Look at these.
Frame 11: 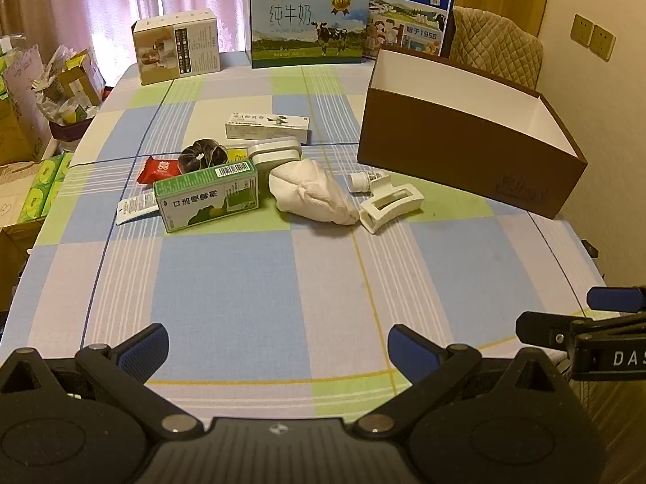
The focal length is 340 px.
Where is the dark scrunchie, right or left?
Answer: Left
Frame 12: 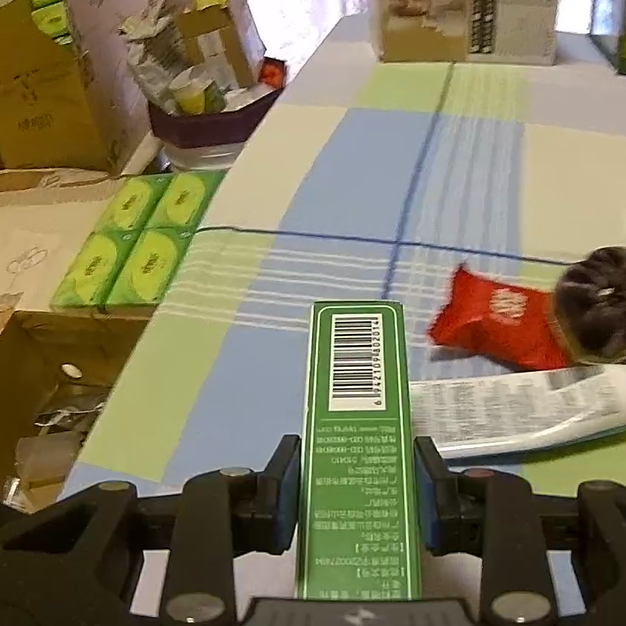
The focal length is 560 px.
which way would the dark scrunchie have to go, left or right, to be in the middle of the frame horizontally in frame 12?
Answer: Left
